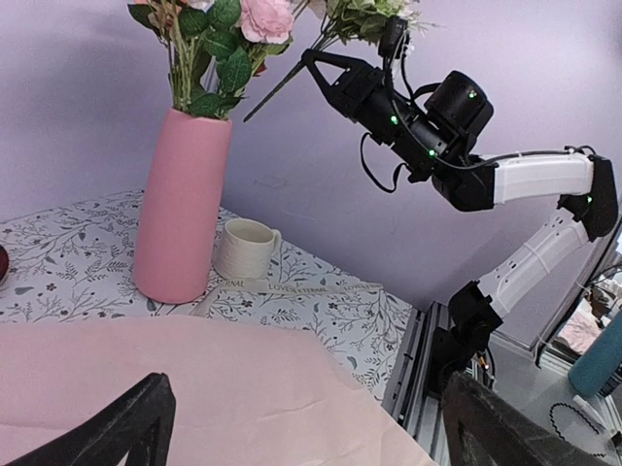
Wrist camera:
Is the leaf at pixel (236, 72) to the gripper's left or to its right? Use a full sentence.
The leaf at pixel (236, 72) lies to the gripper's left.
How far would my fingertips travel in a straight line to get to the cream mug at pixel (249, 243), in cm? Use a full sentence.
The gap from the gripper tips to the cream mug at pixel (249, 243) is around 44.9 centimetres.
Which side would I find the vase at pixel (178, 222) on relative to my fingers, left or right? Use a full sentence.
To line up with the vase at pixel (178, 222), the gripper must shift left.
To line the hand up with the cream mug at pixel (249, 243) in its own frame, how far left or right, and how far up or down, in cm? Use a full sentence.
To line the gripper up with the cream mug at pixel (249, 243) in its own frame, it should move 9.7 centimetres to the left and 16.2 centimetres down.
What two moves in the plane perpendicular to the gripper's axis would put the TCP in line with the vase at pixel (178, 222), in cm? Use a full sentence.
To center the vase at pixel (178, 222) on the tool axis, the gripper moves 16.7 centimetres to the left and 7.8 centimetres down.
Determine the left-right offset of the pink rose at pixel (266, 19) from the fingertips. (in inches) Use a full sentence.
For the fingers to line up with the pink rose at pixel (266, 19), the hand should shift 1.7 inches to the left.
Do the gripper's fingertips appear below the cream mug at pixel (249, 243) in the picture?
Yes.
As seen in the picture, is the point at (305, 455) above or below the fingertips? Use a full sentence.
The point at (305, 455) appears below the fingertips in the picture.
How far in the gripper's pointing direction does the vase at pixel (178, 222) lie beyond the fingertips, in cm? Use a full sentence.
In the pointing direction, the distance still to close between the jaws and the vase at pixel (178, 222) is 30.3 centimetres.
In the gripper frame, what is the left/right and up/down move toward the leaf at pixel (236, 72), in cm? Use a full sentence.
The in-plane displacement from the gripper axis to the leaf at pixel (236, 72) amounts to 7.7 centimetres to the left and 10.0 centimetres up.
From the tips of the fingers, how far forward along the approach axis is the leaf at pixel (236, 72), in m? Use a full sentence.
The fingertips would draw even with the leaf at pixel (236, 72) after a forward move of 0.299 metres.
